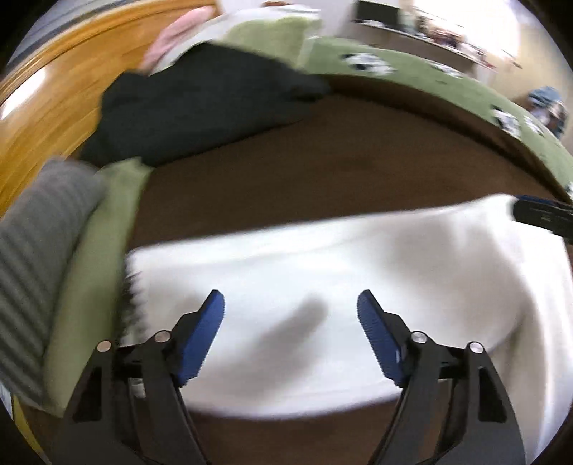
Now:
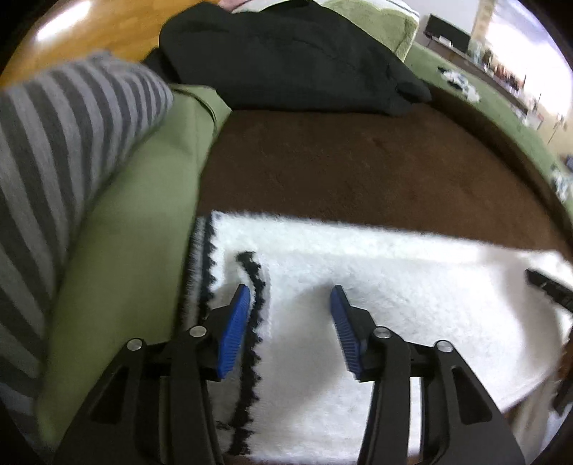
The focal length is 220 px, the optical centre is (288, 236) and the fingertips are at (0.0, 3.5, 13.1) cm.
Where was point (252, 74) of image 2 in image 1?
[163, 133]
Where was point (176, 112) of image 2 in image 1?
[109, 189]
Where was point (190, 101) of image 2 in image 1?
[119, 176]
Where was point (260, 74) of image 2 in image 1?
[169, 131]
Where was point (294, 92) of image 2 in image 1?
[194, 137]
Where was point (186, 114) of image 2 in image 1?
[117, 187]
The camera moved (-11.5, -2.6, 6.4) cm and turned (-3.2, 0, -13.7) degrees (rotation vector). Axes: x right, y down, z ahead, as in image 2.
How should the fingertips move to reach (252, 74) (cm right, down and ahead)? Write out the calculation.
In image 1: (163, 133)
Lens distortion: too large to triangulate
Depth ≈ 22.2 cm
Right of the camera ≈ -4.7 cm
Down from the camera ≈ -20.9 cm
From the fingertips = (right, down, depth) - fingertips = (-4.7, -20.9, 22.2) - (0.0, 3.5, 13.1) = (-4.7, -24.4, 9.1) cm
Is that point where the fingertips would close? no
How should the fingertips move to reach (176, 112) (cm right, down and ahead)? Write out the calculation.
In image 1: (109, 189)
Lens distortion: too large to triangulate
Depth ≈ 14.0 cm
Right of the camera ≈ -9.2 cm
Down from the camera ≈ -10.1 cm
From the fingertips = (right, down, depth) - fingertips = (-9.2, -10.1, 14.0) - (0.0, 3.5, 13.1) = (-9.2, -13.6, 0.9) cm
Is that point where the fingertips would close? no
